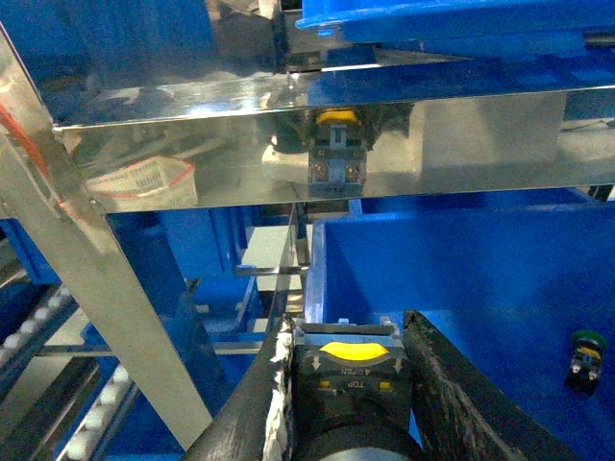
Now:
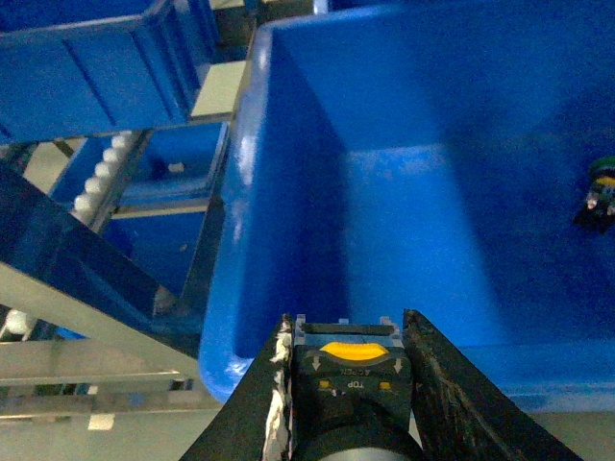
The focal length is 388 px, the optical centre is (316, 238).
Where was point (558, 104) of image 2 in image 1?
[540, 285]
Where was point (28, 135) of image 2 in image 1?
hidden
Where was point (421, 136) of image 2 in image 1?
[433, 302]
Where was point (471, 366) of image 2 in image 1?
on the gripper
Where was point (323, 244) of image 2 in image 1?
hidden
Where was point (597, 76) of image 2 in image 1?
[566, 268]
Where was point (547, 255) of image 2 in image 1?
[546, 413]
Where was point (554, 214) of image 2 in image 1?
[548, 376]
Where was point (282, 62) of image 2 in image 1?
[330, 243]
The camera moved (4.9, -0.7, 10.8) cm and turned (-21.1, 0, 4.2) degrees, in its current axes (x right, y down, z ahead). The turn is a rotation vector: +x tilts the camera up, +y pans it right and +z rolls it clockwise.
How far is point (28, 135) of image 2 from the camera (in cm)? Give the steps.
Match in image 1: hidden, so can't triangulate
Estimated depth ≈ 65.9 cm
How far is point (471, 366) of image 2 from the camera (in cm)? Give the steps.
Match in image 1: it moves with the camera, so can't triangulate
Estimated depth ≈ 7.5 cm
